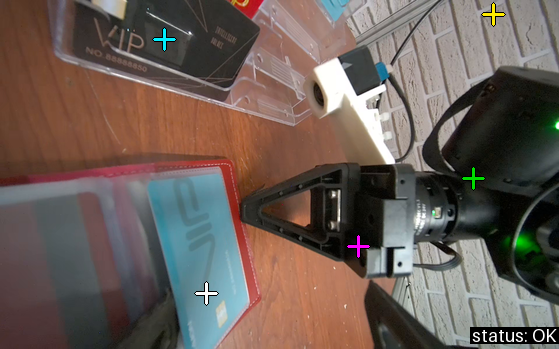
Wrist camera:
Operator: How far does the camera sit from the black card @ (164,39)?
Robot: 0.101 m
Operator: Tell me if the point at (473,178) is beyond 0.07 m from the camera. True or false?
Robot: true
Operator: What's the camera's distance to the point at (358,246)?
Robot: 0.123 m
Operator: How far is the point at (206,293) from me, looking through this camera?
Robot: 0.109 m
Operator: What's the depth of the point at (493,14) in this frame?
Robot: 0.498 m
